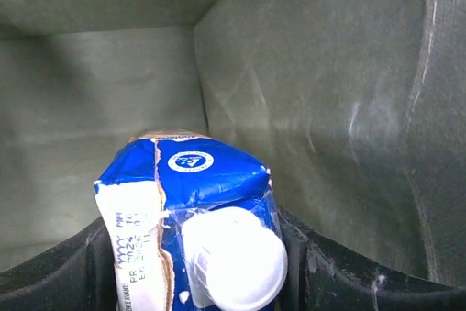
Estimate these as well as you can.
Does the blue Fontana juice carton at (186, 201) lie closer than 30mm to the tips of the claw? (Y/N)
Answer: N
